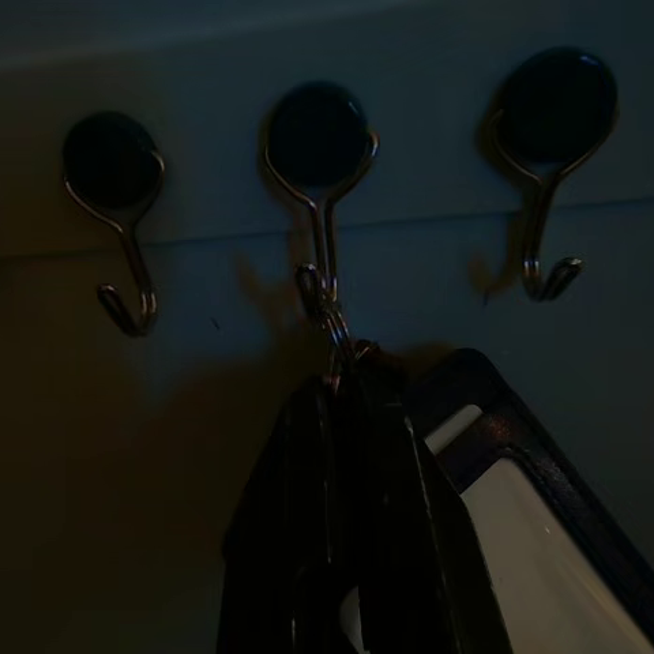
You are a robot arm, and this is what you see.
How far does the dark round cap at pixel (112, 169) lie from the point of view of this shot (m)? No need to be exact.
The camera is 0.10 meters from the dark round cap at pixel (112, 169).
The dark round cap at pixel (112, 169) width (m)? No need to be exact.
My estimate is 0.02 meters.
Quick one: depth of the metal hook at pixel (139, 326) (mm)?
Somewhere near 121 millimeters.
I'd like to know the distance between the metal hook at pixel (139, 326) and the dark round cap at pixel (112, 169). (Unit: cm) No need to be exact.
Around 3 centimeters, point to point.
